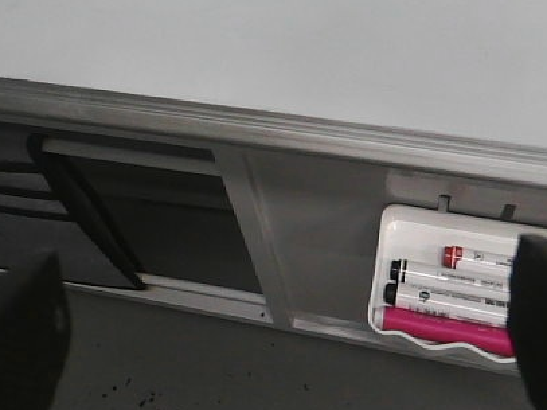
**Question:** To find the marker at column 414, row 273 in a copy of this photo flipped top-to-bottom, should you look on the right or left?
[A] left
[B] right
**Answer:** B

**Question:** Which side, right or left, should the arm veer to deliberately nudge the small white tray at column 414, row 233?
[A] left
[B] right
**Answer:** B

